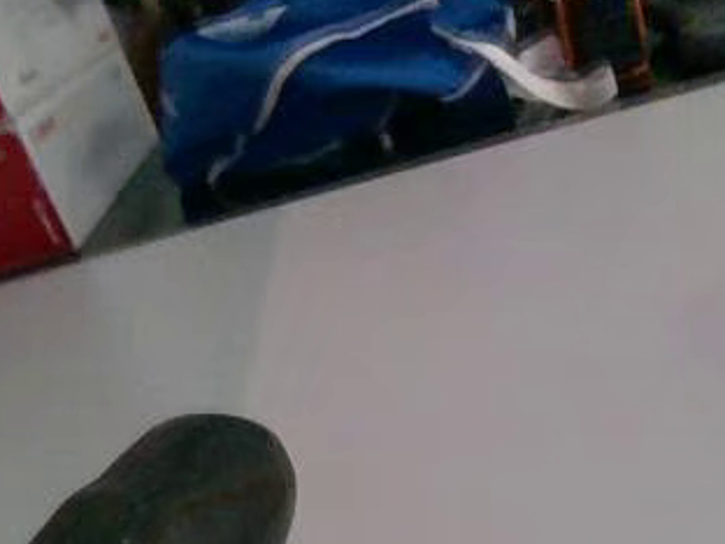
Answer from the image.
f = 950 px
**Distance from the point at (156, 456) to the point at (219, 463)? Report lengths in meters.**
0.006 m

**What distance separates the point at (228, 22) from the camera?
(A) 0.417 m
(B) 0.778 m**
(B)

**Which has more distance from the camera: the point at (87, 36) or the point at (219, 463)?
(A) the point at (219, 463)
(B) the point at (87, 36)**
(B)

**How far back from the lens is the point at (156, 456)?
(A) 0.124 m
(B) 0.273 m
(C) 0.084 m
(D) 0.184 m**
(C)

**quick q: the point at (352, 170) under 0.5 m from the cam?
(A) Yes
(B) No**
(B)

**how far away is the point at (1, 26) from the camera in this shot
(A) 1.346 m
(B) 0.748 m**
(B)

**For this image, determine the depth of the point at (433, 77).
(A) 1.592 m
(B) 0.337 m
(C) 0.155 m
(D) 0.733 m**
(D)

